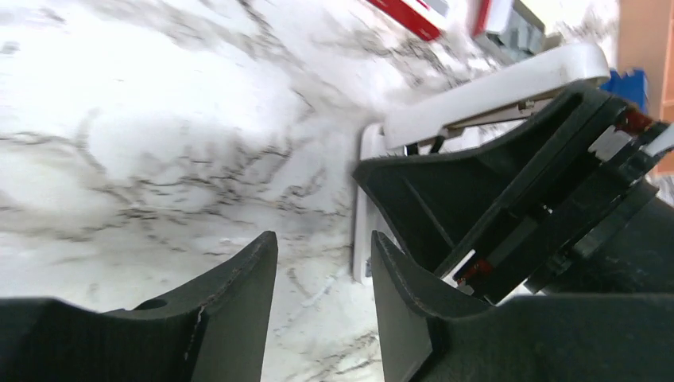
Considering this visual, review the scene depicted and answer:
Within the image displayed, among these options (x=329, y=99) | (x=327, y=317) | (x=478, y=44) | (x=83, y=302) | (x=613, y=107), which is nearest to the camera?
(x=613, y=107)

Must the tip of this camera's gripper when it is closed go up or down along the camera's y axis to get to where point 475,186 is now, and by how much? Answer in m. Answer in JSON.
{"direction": "up", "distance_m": 0.022}

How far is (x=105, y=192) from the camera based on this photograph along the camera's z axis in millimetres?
151

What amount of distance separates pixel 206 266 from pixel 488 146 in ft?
0.485

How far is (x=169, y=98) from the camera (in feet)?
0.517

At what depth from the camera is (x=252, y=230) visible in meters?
0.191

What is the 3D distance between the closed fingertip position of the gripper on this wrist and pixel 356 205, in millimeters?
79

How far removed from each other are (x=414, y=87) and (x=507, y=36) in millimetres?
93

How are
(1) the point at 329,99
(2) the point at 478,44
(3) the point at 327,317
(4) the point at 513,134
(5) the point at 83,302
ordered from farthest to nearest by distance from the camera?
(2) the point at 478,44
(3) the point at 327,317
(1) the point at 329,99
(5) the point at 83,302
(4) the point at 513,134

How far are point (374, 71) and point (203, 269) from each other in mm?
153

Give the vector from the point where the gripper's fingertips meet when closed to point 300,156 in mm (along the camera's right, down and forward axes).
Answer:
(-16, -41, 48)

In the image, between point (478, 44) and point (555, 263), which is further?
point (478, 44)

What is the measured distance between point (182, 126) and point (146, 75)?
0.085 feet

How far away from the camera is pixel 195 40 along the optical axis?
0.521ft

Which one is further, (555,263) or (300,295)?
(300,295)

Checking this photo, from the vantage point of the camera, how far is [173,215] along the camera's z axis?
0.168 meters

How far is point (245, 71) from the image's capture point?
0.568ft

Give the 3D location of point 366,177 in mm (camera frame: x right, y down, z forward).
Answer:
(15, -10, 198)

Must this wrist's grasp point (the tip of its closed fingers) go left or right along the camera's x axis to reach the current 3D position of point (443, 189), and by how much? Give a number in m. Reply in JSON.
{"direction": "right", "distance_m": 0.055}

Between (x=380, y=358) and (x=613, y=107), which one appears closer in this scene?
(x=613, y=107)

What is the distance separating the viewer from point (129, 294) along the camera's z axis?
164mm

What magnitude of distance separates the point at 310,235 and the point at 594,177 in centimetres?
14.6

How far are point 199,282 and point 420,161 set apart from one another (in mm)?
117

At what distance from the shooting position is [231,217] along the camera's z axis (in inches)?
7.21

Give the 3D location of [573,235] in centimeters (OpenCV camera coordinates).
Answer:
(7.9, 1.3, 11.5)

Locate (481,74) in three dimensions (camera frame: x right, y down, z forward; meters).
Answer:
(0.110, -0.094, 0.266)

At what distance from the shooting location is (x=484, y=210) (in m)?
0.146
